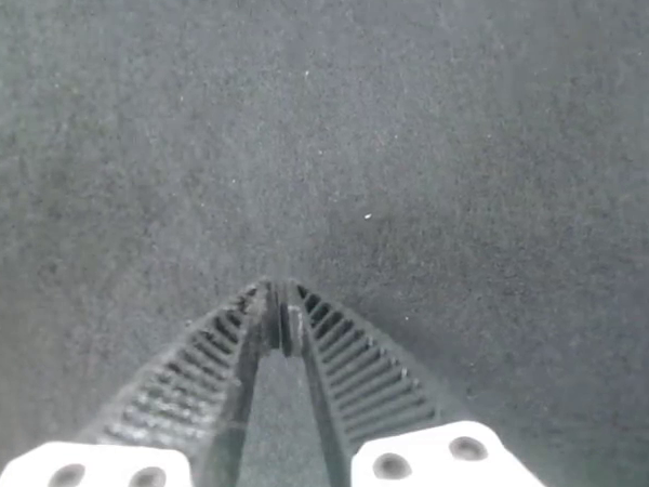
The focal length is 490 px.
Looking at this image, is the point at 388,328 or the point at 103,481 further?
the point at 388,328

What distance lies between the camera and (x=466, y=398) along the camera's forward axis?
142 mm

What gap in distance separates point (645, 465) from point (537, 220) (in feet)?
0.246

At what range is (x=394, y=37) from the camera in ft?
0.469

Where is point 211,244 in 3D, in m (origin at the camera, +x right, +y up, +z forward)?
(-0.033, 0.000, 0.145)

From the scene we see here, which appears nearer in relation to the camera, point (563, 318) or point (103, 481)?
point (103, 481)

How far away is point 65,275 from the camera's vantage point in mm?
147

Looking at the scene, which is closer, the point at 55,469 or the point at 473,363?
the point at 55,469

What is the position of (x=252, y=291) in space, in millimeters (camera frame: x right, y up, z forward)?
(-18, -12, 122)

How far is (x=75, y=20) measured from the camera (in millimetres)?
146

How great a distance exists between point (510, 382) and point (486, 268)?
0.033 m

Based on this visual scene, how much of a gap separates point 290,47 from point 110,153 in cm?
6.2

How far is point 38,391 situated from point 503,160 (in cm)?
15.3

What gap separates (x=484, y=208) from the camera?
14.2 centimetres

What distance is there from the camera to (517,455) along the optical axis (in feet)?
0.461

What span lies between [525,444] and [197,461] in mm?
102

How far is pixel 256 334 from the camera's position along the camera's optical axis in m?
0.111

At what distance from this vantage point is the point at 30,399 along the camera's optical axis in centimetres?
14.7

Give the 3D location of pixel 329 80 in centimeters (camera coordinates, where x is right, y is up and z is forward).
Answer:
(0.1, 4.8, 14.4)

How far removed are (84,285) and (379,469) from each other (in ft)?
0.357

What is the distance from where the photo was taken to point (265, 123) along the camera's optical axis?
5.68 inches
